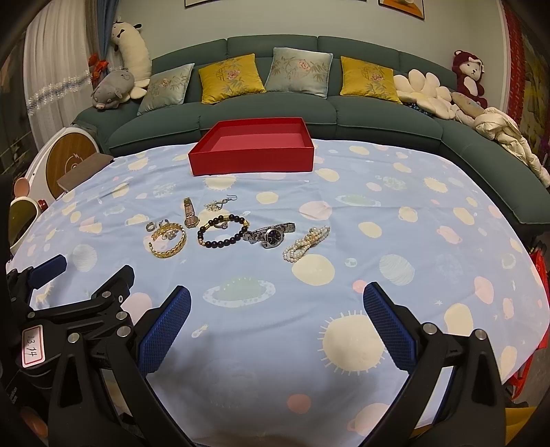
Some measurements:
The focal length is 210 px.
Estimate the distance from the camera to the spot at (167, 106). 1169 mm
Tell me whether the spot at (443, 265) is closer to the camera than the spot at (174, 374). True or false? false
What is the distance between the camera and the spot at (392, 161)? 432 mm
Say the depth of the spot at (250, 275). 226 mm
the spot at (438, 115) further than 500 mm from cam
True or false? true
Give me the depth of the spot at (365, 136). 951 mm
Estimate how far the spot at (438, 115) lies from the spot at (174, 374) in the physical scene. 1672 mm
Report the point-to-point distance between the spot at (443, 265) and the spot at (167, 106). 1616 mm
